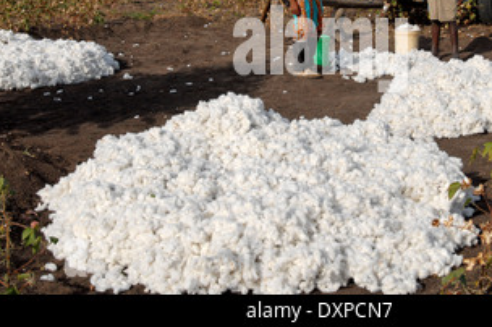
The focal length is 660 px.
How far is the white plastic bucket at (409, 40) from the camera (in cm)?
737.1
